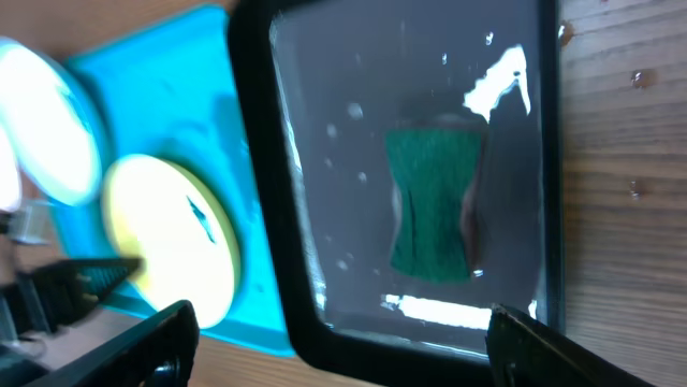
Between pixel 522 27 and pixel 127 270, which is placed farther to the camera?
pixel 127 270

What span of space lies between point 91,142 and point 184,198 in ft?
0.447

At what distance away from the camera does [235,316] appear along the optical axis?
36.1cm

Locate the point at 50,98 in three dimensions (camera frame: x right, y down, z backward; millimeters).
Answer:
(-341, -110, -406)

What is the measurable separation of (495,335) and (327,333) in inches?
9.15

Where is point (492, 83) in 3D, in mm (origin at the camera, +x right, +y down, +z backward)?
(86, -61, -196)

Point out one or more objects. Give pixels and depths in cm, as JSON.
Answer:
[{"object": "green sponge", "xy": [432, 204], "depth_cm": 20.3}]

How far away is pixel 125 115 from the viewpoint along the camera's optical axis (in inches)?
14.19

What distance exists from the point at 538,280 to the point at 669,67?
12.7cm

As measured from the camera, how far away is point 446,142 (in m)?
0.188

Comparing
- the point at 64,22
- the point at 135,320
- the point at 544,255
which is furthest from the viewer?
the point at 135,320

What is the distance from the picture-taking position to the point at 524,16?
0.181m

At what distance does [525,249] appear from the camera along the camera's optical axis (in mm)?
210

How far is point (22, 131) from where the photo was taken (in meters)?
0.435

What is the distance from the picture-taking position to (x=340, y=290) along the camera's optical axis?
28.4 cm

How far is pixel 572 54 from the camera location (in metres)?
0.178

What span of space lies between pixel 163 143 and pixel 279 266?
0.589 ft

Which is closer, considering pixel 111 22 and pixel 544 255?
pixel 544 255
